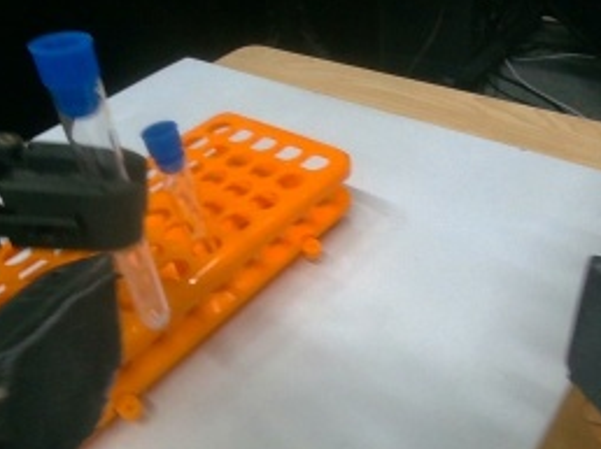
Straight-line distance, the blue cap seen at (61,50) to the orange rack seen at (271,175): 0.192 metres.
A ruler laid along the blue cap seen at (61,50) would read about 0.023 metres.
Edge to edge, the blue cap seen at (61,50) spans 0.015 metres.
